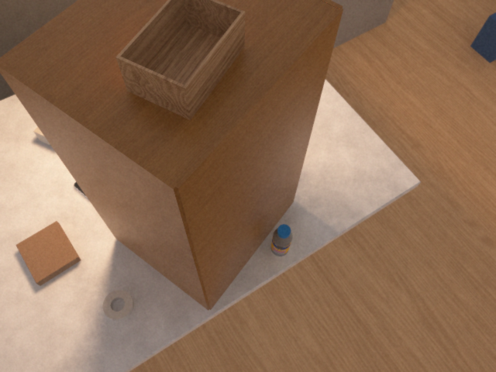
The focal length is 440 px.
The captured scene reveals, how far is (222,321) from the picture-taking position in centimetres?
166.3

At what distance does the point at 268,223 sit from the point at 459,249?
1152 mm

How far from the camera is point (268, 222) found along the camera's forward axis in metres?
1.022

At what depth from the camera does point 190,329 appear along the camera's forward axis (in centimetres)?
100.3

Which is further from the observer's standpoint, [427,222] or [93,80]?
[427,222]

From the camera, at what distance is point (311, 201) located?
1.157 m

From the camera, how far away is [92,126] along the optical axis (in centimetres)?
50.7

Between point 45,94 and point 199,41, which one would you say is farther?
point 199,41

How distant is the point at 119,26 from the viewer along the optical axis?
0.582 m

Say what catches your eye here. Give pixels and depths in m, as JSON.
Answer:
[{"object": "box", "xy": [48, 253], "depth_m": 1.053}, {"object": "bottle", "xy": [281, 240], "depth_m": 1.005}]

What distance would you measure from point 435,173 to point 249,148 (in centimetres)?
162.0

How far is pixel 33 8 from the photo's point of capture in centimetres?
113.0

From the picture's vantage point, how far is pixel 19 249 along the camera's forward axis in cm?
105.5

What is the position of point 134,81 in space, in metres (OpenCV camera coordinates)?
(-0.131, -0.120, 0.506)

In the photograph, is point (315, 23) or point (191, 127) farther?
point (315, 23)

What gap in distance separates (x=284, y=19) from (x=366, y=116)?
1.616 meters

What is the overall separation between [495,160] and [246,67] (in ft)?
6.093

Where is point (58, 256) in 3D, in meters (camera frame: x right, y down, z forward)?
(-0.453, 0.168, 1.050)
